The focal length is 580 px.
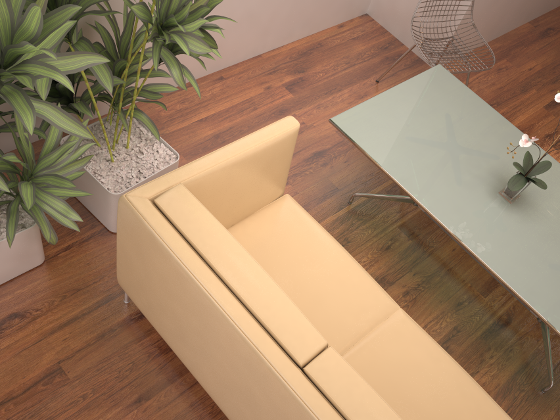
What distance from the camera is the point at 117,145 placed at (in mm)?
2896

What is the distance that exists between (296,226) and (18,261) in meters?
1.26

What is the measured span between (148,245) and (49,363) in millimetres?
813

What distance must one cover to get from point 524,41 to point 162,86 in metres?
3.42

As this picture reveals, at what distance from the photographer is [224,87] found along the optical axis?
379 cm

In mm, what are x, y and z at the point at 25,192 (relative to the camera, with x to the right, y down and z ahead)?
(-954, -66, 2185)

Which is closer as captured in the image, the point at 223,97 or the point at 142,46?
the point at 142,46

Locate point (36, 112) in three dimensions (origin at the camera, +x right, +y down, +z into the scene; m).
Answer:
(-0.75, -0.30, 1.82)

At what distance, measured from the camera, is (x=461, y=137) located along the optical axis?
10.3 ft

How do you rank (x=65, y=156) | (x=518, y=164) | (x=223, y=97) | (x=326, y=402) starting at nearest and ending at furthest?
(x=326, y=402), (x=65, y=156), (x=518, y=164), (x=223, y=97)

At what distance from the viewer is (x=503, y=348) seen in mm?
3032

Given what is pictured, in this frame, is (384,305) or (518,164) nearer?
(384,305)

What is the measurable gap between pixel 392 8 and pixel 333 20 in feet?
1.51

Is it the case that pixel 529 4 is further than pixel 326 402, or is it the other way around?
pixel 529 4

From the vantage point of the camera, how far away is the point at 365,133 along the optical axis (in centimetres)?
296

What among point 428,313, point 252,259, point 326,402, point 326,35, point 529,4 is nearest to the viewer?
point 326,402

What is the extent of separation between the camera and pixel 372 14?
467 centimetres

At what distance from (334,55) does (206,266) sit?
8.88 ft

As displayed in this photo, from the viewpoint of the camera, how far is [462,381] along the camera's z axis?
7.71 ft

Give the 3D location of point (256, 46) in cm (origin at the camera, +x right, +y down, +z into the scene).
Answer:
(-16, -107, 399)

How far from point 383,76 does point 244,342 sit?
279cm

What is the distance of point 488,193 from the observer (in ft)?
9.52

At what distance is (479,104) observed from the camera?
3340 mm
